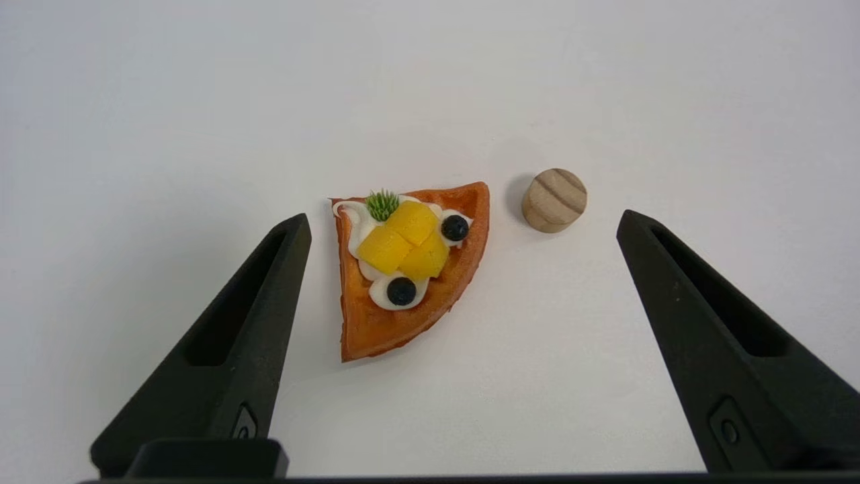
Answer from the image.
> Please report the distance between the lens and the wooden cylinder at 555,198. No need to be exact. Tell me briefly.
24 cm or so.
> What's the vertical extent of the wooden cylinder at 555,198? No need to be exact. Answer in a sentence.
It's 2 cm tall.
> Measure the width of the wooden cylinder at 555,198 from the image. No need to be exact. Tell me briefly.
Somewhere near 4 cm.
